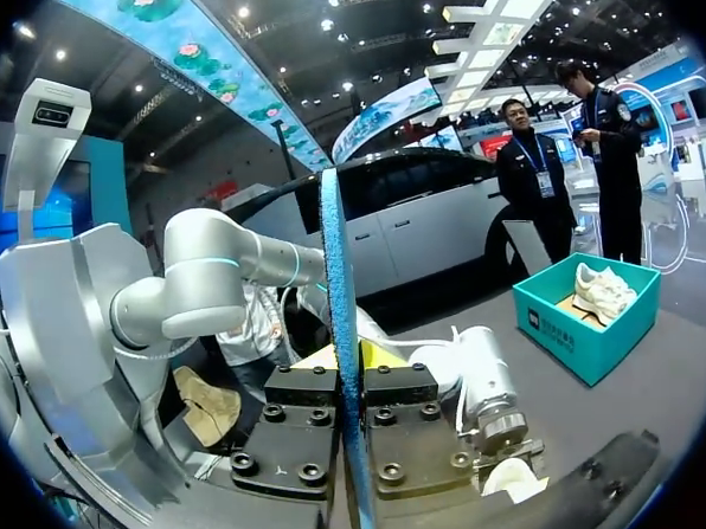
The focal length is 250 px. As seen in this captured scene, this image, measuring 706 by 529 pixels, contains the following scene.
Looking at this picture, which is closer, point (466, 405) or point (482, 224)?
point (466, 405)

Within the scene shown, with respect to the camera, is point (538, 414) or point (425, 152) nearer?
point (538, 414)

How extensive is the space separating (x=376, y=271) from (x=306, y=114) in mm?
4884

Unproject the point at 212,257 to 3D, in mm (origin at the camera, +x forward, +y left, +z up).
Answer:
(312, 196, 8)

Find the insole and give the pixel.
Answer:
(337, 286)

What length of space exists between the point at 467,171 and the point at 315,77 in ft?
14.536

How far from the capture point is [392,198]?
262.7cm

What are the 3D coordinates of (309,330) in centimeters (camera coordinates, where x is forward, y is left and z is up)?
(273.0, 48.3, -74.6)

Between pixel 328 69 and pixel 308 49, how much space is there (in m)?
0.795

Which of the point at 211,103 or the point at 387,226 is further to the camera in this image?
the point at 211,103

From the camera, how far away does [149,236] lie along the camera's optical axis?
4904 millimetres

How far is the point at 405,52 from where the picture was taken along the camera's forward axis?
13.871 feet

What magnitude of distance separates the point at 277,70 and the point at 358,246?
4.516 metres

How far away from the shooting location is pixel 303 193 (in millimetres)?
2652

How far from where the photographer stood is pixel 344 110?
5.487m

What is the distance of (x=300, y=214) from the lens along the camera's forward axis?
267.8 cm

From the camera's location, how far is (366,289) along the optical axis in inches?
106.63

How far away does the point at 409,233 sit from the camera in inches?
100.44
